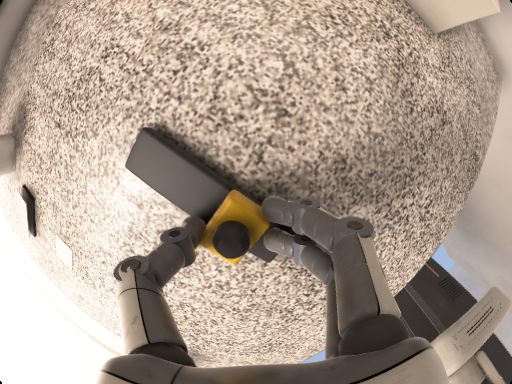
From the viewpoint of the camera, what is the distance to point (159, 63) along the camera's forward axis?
0.366 ft

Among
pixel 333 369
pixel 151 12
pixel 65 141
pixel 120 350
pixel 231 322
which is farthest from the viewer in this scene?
pixel 120 350

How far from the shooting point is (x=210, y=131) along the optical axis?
0.130 metres

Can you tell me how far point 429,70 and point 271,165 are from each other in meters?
0.198

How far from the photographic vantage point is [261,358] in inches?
8.97

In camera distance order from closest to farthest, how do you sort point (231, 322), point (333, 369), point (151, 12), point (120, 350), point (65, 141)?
1. point (333, 369)
2. point (151, 12)
3. point (65, 141)
4. point (231, 322)
5. point (120, 350)

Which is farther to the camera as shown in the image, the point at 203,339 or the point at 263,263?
the point at 203,339

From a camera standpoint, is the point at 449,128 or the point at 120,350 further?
the point at 120,350

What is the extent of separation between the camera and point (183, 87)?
0.390 feet

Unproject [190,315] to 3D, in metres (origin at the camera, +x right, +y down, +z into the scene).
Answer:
(-0.079, 0.149, 0.189)

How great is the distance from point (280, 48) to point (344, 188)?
120 millimetres

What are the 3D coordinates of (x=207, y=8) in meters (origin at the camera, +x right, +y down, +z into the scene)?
(-0.038, -0.144, 0.098)

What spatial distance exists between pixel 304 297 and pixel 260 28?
251mm

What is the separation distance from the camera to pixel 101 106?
0.118 meters

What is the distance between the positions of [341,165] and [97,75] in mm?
229

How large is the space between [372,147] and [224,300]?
204 mm

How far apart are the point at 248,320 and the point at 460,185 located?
1.051 ft

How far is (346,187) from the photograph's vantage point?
14.4 centimetres

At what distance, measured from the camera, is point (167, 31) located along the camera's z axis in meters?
0.103

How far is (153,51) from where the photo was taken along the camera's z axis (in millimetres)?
108

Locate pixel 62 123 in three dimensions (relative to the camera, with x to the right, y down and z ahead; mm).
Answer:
(-202, -72, 117)

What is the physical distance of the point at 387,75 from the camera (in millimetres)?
115

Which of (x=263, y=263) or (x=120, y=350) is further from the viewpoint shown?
(x=120, y=350)
